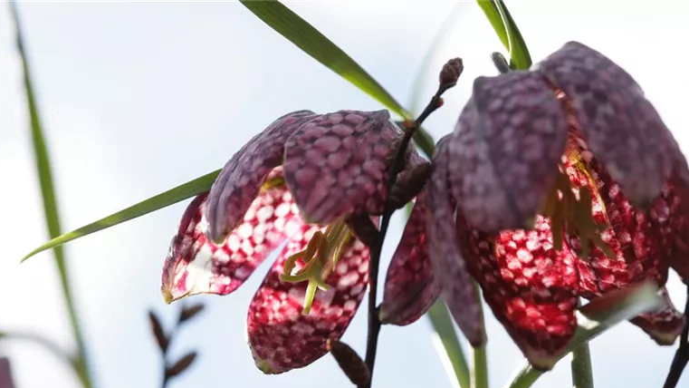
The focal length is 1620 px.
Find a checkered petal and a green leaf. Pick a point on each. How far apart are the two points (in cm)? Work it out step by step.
Checkered petal: at (285, 308), depth ≈ 28.7 cm
Green leaf: at (135, 211), depth ≈ 24.9 cm
Difference across the image ≈ 2.8 cm
Depth difference = 28.7 - 24.9 = 3.8 cm
Distance = sqrt(difference across the image^2 + depth difference^2) = sqrt(2.8^2 + 3.8^2) = 4.7 cm
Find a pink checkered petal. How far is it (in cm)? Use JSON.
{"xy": [451, 252], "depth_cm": 22.3}
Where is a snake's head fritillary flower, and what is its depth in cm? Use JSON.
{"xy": [299, 214], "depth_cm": 28.8}
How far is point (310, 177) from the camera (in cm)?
23.6
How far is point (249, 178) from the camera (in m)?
0.246
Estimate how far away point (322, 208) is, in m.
0.232
